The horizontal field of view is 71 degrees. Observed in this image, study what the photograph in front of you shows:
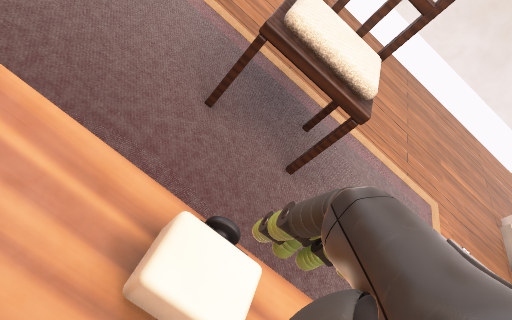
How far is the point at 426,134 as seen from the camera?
3236 mm

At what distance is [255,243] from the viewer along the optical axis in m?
1.39

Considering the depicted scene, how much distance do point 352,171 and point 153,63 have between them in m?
1.24

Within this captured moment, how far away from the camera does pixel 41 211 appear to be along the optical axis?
30.4 cm

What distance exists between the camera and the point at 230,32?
82.87 inches

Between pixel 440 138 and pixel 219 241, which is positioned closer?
pixel 219 241

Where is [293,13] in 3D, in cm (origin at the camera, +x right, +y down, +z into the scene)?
(13.9, -54.2, 132.5)

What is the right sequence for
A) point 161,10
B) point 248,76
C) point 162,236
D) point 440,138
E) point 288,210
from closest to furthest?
point 288,210
point 162,236
point 161,10
point 248,76
point 440,138

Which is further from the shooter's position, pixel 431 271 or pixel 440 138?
pixel 440 138

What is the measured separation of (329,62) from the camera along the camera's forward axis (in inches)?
54.33

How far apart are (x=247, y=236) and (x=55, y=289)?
3.708ft

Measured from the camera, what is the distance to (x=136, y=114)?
137.2cm

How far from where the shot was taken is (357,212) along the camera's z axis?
0.389ft

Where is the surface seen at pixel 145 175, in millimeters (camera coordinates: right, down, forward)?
(-118, 17, 382)

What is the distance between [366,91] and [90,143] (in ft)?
4.03

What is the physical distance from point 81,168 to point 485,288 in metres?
0.34

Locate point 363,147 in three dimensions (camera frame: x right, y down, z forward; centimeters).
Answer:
(70.6, -8.2, 235.2)

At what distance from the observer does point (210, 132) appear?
1.56 m

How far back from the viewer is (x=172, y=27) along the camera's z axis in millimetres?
1784

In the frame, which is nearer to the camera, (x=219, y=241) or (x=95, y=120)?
(x=219, y=241)

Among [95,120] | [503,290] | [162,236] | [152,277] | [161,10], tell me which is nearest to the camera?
[503,290]

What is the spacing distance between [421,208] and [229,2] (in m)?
1.86

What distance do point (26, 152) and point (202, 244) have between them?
179 millimetres
